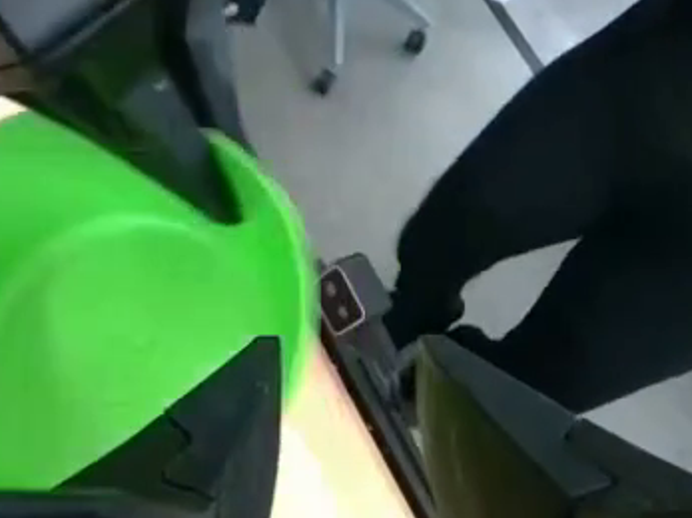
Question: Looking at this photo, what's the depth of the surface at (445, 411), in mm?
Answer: 93 millimeters.

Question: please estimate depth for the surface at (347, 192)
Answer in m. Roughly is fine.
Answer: About 1.64 meters from the camera.

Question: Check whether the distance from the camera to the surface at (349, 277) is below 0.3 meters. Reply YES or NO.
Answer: NO

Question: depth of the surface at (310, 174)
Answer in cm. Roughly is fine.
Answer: 162 centimeters or so.

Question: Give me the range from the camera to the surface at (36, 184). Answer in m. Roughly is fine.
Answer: The depth is 0.19 meters.

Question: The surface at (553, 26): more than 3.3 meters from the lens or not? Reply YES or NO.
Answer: NO

